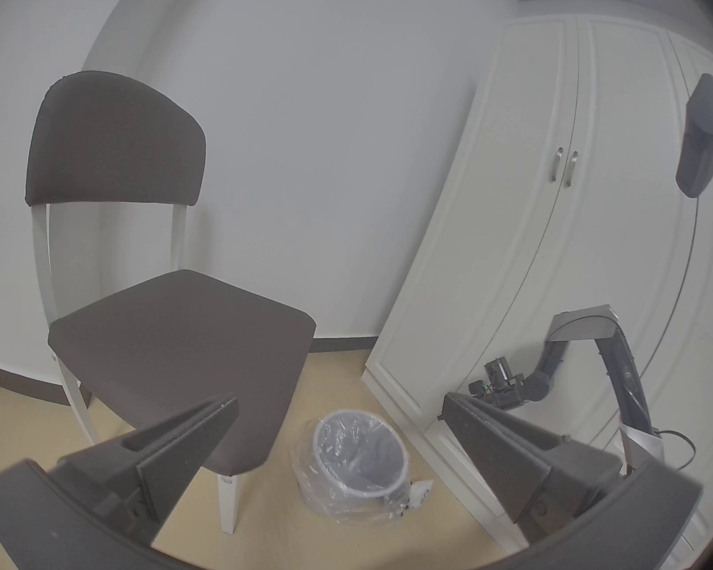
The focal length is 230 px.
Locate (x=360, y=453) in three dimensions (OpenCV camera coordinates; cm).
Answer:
(1.8, 42.2, 48.9)

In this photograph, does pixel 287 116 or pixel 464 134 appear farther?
pixel 464 134

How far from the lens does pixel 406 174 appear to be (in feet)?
3.046

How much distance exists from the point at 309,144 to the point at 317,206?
0.218 metres

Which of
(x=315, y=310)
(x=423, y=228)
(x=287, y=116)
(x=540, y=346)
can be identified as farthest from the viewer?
(x=423, y=228)

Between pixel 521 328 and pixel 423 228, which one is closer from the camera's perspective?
pixel 521 328

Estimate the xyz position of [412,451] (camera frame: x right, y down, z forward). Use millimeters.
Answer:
(221, 627, 733)

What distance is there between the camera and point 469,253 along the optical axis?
27.49 inches

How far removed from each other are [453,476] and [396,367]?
460 mm

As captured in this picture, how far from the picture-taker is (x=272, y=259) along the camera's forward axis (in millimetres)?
787

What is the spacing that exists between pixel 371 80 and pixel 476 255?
2.359 ft

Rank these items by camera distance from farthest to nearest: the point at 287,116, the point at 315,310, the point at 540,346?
the point at 315,310, the point at 287,116, the point at 540,346

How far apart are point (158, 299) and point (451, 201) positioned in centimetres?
89.3

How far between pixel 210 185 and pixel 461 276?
84.1 centimetres

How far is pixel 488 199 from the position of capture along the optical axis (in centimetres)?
65.6

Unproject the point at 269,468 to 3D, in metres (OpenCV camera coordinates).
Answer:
(-0.232, 0.516, 0.497)

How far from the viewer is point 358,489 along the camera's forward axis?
1.161 ft

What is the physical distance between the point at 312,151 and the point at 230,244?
41.5 cm

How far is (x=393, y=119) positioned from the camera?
0.773m

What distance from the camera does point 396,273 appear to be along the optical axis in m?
1.176

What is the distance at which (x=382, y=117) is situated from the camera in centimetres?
74.6

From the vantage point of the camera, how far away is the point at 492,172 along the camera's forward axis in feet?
2.103

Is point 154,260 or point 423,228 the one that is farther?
point 423,228
